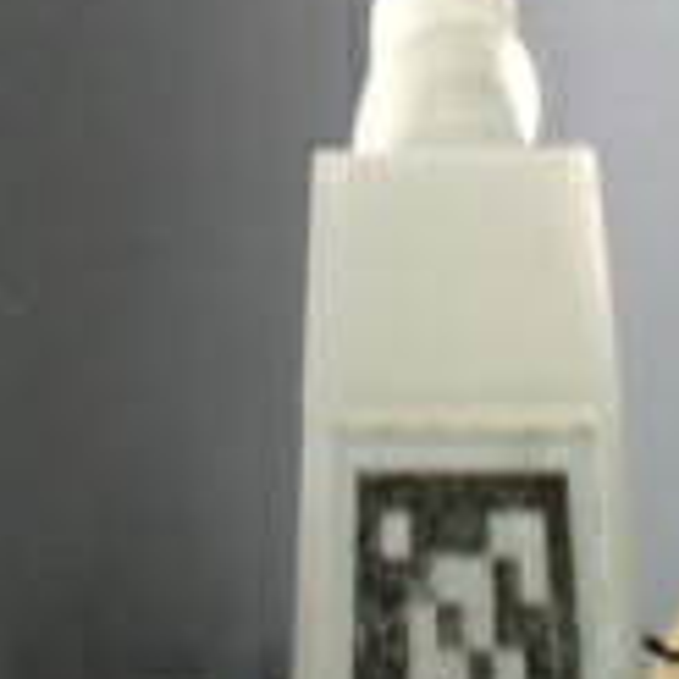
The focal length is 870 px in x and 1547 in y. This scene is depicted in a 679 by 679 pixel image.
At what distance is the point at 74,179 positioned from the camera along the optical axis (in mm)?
275

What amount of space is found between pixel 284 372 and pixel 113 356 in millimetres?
59

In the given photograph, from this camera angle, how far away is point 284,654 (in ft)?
1.31

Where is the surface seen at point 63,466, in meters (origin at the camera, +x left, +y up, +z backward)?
(0.104, -0.027, -0.340)

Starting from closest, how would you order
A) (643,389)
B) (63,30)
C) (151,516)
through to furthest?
(63,30) < (643,389) < (151,516)

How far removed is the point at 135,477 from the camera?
1.123ft

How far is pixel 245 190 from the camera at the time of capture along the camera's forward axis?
0.898 ft

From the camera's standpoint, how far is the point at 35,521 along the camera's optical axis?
35.7cm

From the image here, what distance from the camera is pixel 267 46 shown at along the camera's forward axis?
0.818ft

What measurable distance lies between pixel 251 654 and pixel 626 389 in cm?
18.3

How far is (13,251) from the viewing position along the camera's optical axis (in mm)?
290

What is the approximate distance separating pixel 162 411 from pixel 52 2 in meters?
0.10

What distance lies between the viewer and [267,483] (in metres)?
0.34

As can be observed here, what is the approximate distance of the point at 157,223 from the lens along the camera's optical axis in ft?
0.93

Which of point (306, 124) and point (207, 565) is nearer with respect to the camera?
point (306, 124)

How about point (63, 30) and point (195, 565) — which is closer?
point (63, 30)

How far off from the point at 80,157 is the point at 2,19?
32mm

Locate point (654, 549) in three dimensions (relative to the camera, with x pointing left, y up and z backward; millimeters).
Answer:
(-131, -49, -356)

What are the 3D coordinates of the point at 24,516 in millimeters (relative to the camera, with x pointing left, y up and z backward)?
(124, -39, -356)

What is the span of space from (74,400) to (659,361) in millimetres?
210

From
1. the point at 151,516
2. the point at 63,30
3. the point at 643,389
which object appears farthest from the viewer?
the point at 151,516

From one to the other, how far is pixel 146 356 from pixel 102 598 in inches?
3.88

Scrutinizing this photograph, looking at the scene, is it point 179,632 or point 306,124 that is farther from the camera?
point 179,632
